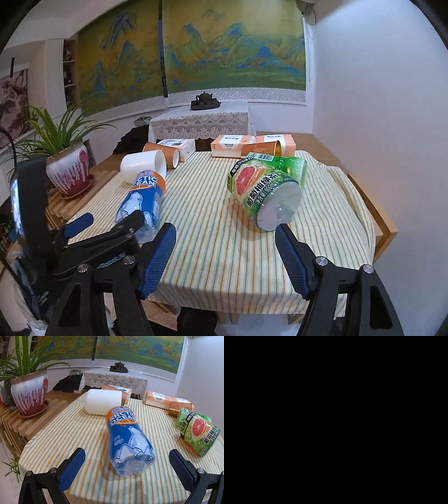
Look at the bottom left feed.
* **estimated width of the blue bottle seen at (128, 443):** 5.8 centimeters
